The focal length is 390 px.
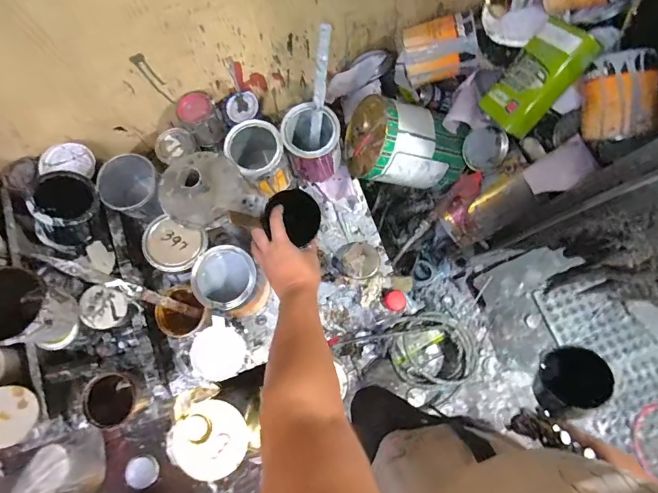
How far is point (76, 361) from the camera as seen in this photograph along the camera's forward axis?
74.4 cm

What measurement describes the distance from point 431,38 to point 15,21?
2.147 feet

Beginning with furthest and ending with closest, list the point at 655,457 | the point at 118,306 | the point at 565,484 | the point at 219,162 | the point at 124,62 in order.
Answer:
the point at 655,457 > the point at 118,306 > the point at 124,62 > the point at 219,162 > the point at 565,484

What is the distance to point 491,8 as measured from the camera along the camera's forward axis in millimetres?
771

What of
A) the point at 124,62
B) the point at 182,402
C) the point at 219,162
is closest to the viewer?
the point at 219,162

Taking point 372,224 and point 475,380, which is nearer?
point 372,224

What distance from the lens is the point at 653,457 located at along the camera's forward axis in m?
1.29

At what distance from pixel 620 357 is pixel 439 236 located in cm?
86.9

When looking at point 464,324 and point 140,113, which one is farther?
point 464,324

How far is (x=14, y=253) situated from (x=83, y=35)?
0.44 meters

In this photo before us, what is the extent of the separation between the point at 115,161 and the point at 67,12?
26.0 cm

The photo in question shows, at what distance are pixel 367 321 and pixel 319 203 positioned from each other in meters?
0.27

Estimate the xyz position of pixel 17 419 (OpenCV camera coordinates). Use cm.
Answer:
(-50.5, 28.1, 63.4)

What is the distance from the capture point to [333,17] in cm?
70.4

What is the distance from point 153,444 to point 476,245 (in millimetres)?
1191

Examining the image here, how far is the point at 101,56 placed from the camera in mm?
605

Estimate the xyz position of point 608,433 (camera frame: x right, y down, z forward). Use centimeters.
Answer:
(92.0, 61.6, 128.9)

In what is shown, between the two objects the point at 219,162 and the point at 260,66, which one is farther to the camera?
the point at 260,66

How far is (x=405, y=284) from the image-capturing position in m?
0.80

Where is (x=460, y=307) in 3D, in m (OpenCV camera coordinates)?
(0.461, 0.213, 1.366)

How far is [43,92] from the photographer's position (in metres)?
0.62

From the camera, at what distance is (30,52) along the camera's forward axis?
551mm

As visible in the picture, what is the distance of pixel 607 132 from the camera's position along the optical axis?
0.65 m
